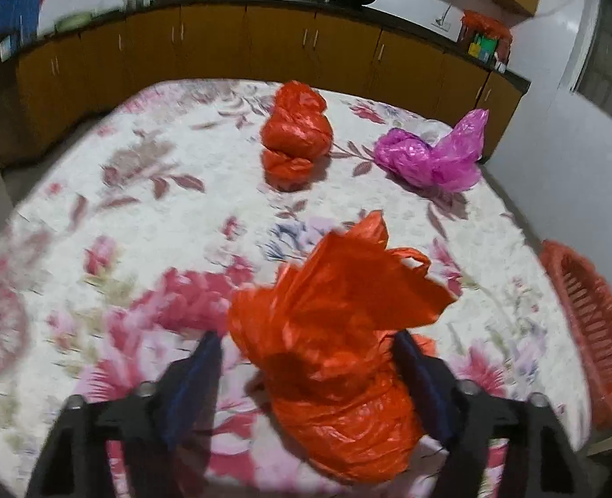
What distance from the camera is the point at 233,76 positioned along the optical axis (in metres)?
1.33

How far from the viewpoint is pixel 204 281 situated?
0.478ft

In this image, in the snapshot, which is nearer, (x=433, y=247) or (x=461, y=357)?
(x=461, y=357)

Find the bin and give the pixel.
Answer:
(592,329)

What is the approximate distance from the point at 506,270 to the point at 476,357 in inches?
4.43

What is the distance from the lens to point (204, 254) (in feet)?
0.52

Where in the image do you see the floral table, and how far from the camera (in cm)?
[132, 206], 17.5 cm

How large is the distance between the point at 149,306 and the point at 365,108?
41.8 cm

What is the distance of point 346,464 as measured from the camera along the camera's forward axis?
7.1 centimetres

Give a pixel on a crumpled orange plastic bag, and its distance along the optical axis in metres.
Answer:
[336,353], 0.082 metres

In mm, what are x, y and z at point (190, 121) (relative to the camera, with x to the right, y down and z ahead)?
(-140, -157, 283)

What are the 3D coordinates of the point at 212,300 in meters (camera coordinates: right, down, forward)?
(-0.051, 0.027, 0.139)

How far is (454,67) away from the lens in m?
1.24

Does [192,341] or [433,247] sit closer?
[192,341]

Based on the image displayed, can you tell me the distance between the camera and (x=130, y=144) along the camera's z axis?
0.24 meters

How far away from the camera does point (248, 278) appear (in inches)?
6.00

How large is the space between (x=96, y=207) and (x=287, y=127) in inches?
6.69

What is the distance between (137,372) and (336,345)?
0.10 metres

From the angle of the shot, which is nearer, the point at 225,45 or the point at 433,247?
the point at 433,247

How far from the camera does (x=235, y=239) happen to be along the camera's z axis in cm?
17.1

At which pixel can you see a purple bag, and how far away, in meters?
(432, 153), 0.229 meters
